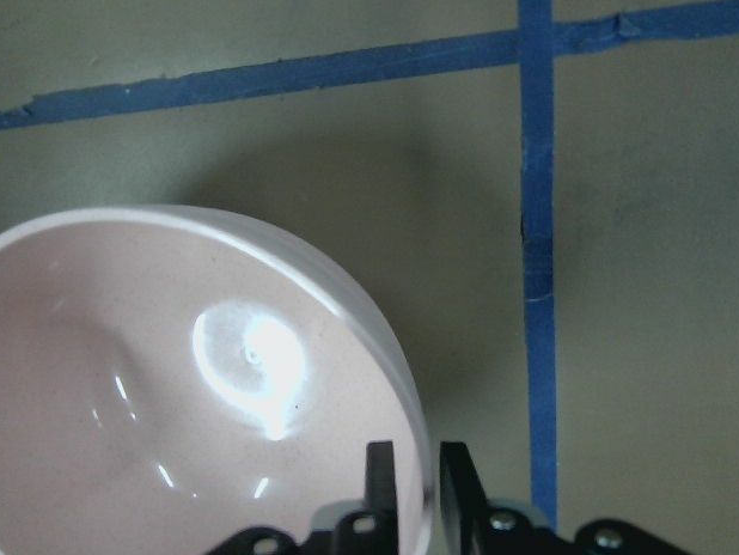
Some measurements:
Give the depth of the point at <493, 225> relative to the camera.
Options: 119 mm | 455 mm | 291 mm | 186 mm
186 mm
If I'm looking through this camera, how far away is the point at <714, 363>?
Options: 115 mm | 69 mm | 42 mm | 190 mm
190 mm
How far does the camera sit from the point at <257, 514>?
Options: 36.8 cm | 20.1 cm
20.1 cm
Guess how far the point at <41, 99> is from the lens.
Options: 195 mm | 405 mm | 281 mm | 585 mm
195 mm
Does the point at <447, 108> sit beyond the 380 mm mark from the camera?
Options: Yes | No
No
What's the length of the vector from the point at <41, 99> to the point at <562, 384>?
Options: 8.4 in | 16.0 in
8.4 in
